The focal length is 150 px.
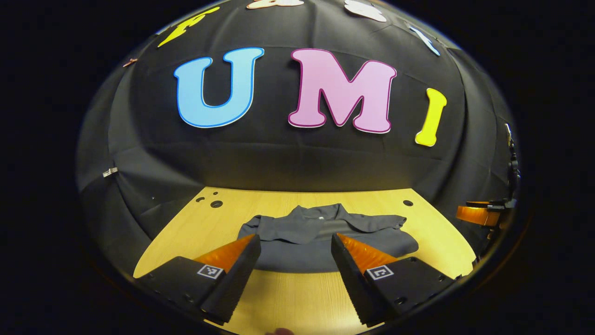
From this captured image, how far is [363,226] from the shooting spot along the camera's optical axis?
41.0 cm

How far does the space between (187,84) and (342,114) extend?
21.05 inches

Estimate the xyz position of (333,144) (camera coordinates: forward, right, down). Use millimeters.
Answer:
(474, 121, -98)

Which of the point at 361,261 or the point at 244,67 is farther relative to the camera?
the point at 244,67

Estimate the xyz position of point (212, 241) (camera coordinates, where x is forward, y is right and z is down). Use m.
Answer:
(0.349, -0.255, 0.244)

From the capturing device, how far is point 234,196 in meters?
0.59

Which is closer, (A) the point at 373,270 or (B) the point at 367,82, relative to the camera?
(A) the point at 373,270

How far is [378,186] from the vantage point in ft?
1.94

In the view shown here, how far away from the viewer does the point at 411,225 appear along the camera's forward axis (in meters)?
0.39

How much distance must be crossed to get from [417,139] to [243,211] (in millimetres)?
754

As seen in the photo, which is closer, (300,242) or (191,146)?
(300,242)

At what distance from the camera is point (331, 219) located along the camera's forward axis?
45.8 cm

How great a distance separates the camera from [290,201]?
57.2 cm

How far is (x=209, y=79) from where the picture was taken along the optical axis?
0.33 meters

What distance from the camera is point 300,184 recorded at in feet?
1.96

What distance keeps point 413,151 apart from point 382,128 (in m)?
0.22

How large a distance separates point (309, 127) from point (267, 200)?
0.35 m

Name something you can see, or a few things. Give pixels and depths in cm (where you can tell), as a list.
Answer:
- wooden table (297, 298)
- dark grey garment (320, 237): 38.5 cm
- black cloth wall (297, 158): 51.3 cm
